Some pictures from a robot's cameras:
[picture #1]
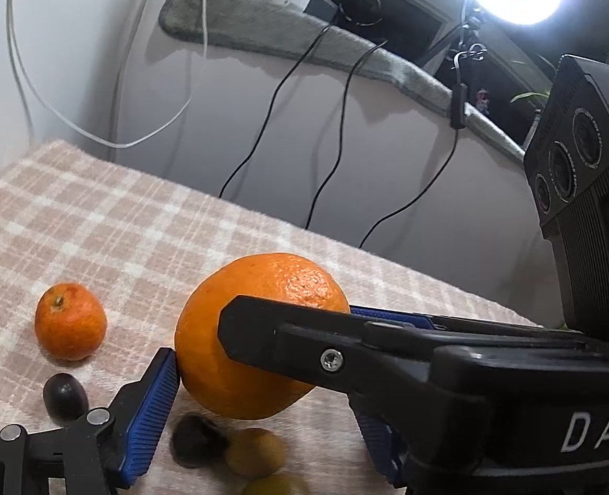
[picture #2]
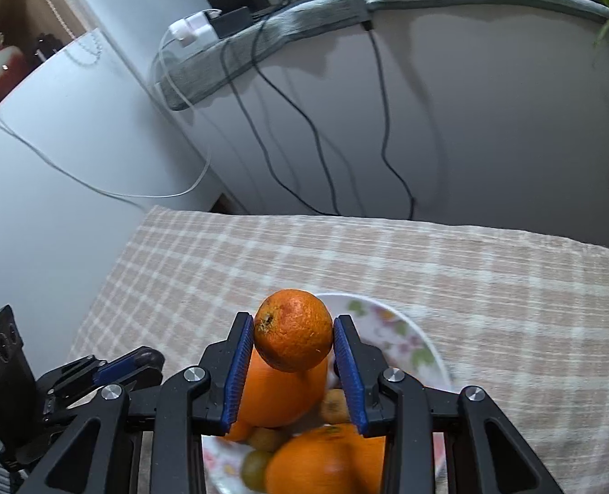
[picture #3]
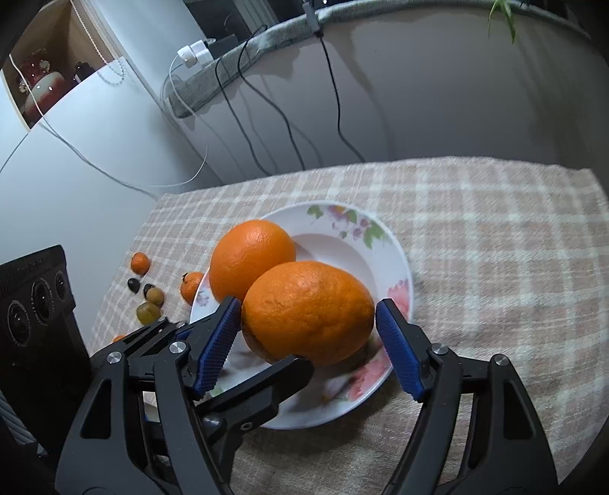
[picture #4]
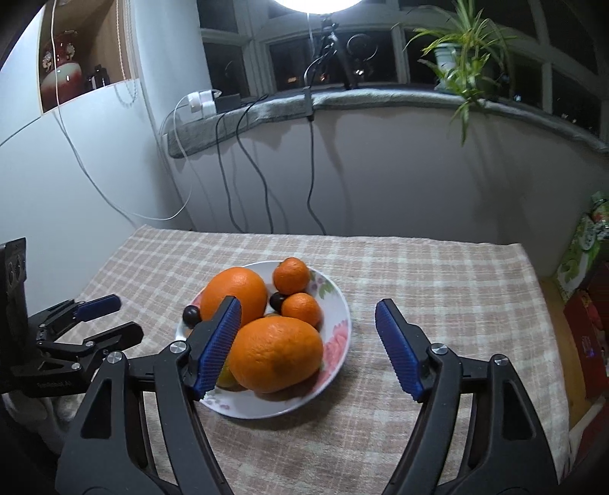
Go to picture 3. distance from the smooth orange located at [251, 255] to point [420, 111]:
374 mm.
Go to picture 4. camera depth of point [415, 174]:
420 mm.
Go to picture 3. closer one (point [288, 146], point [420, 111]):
Point [420, 111].
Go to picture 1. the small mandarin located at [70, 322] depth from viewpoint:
114 mm.
